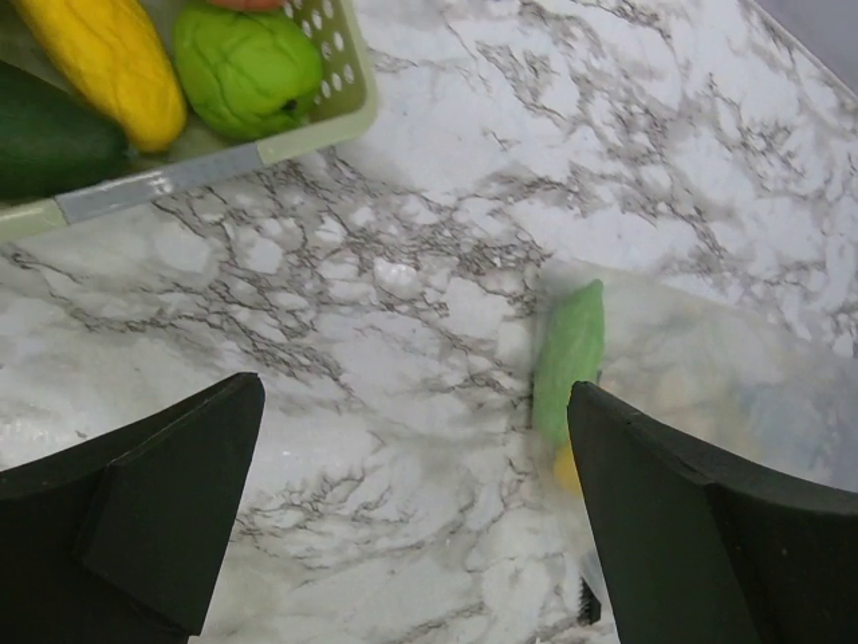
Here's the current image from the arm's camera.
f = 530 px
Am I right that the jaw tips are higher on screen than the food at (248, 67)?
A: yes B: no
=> B
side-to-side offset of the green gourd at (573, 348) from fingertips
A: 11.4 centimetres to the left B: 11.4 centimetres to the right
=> B
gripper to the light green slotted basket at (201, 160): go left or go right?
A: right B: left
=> B
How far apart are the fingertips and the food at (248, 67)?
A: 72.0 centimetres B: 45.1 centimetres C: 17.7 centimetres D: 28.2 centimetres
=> C
